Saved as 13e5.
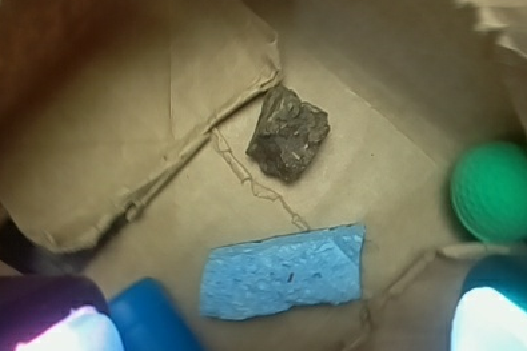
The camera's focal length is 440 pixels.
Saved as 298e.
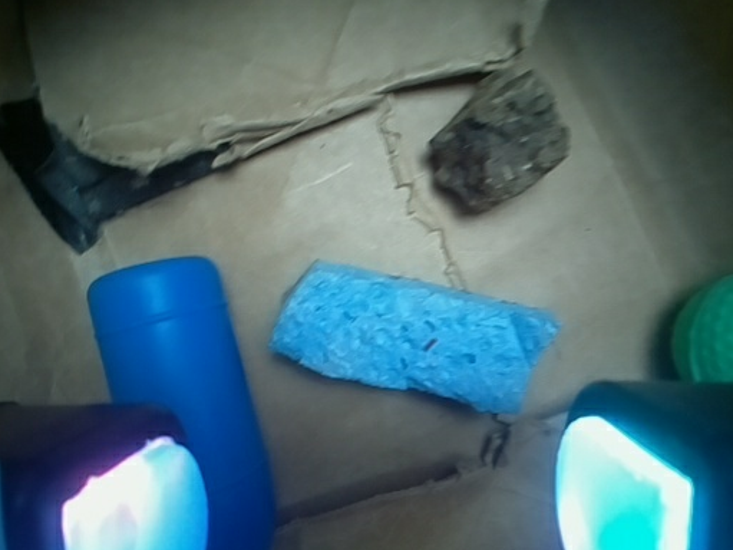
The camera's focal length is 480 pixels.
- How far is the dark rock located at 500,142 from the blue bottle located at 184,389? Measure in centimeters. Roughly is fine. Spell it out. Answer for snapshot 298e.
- Ten centimetres.
